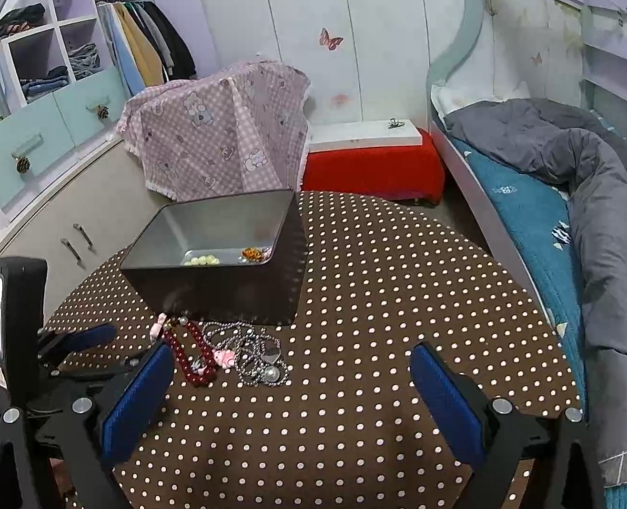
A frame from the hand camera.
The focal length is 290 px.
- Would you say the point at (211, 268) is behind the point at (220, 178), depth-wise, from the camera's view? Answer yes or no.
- no
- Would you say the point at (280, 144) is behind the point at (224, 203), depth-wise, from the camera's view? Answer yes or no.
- yes
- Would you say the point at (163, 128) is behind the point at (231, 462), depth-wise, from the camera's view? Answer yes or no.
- yes
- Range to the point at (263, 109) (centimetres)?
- around 97.9 cm
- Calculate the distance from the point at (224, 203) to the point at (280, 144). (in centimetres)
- around 95.3 cm
